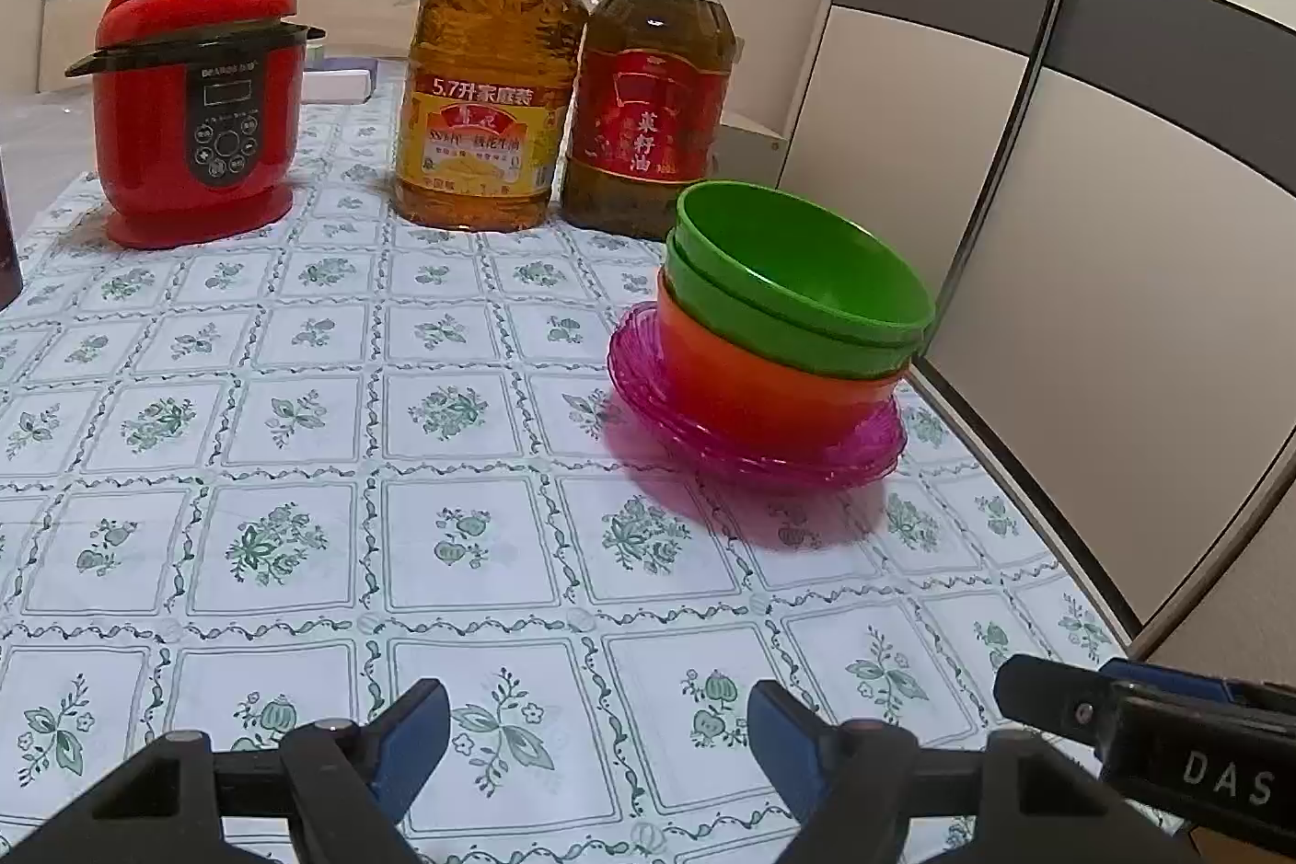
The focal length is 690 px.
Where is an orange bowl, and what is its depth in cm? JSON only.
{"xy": [736, 393], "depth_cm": 32.6}
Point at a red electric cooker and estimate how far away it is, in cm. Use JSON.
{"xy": [194, 69], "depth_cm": 39.7}
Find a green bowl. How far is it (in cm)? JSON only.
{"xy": [788, 343], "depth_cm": 29.8}
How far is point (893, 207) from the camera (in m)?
1.521
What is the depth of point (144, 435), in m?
0.322
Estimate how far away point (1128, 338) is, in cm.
95.1
